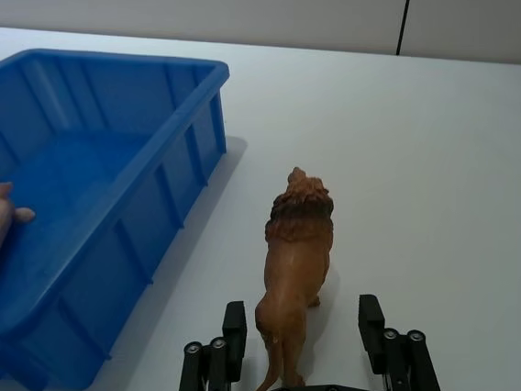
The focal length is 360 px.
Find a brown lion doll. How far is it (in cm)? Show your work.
Location: (293, 247)
Endpoints: (281, 380), (306, 174)
Span in the image = √((306 - 281)² + (380 - 174)²) = 208 px
True span ≈ 9.7 cm
Distance = focal length × true span / span in the image = 360 × 9.7 / 208 = 16.8 cm
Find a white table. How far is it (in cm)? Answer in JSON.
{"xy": [477, 182], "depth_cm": 28.5}
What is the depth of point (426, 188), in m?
0.280
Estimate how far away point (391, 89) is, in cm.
40.5
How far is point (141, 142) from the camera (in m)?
0.321
